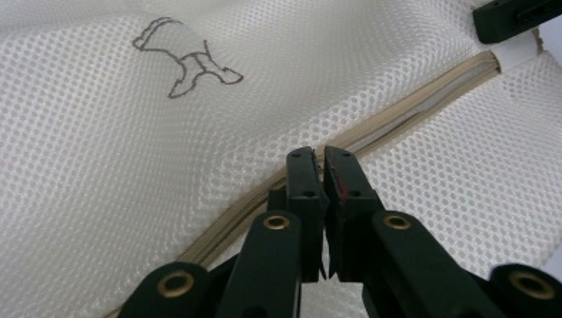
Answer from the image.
Operator: Camera distance of the beige zipper at (x=406, y=113) (inches)? Roughly is fine. Leave out the unit.
Robot: 6
Operator: Camera-to-surface at (x=218, y=121) range (inches)? Roughly is fine. Leave out the unit.
Robot: 6
Operator: Which is further off, the surface at (x=262, y=165) or the surface at (x=159, y=113)?
Robot: surface at (x=159, y=113)
Operator: dist the surface at (x=262, y=165) to the beige zipper at (x=406, y=113) (inches)? Roughly is fine. Leave out the unit.
Robot: 3
Operator: What is the depth value of the surface at (x=445, y=136) (inches)? Roughly is fine. Leave out the unit.
Robot: 6
Operator: Less than 10 inches from the camera: is that where the surface at (x=39, y=43) is?
Robot: yes
Operator: Compute the norm of the vector from the surface at (x=534, y=206) to the surface at (x=445, y=136). In inches, please. Roughly is fine. Leave out the unit.
Robot: 2
